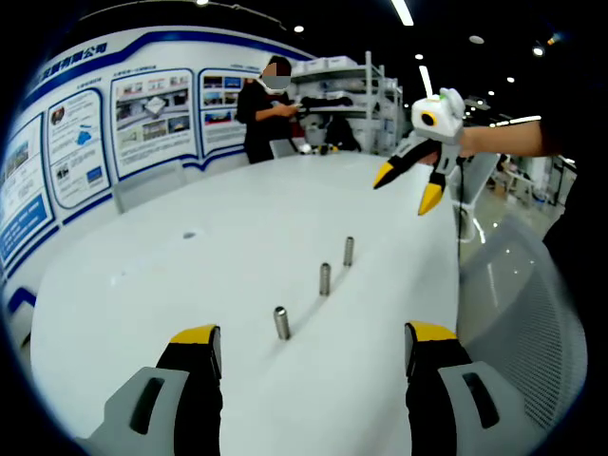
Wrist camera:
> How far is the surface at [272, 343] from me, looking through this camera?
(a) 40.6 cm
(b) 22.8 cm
(b) 22.8 cm
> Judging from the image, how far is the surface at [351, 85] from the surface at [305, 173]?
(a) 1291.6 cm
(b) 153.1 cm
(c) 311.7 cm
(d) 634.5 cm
(c) 311.7 cm
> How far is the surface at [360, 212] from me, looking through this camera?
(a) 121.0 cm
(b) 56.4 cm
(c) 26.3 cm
(b) 56.4 cm
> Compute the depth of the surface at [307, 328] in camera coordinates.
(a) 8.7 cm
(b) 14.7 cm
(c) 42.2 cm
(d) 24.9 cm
(d) 24.9 cm
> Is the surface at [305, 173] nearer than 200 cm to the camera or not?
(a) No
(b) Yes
(b) Yes
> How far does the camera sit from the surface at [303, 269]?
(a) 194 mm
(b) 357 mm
(b) 357 mm
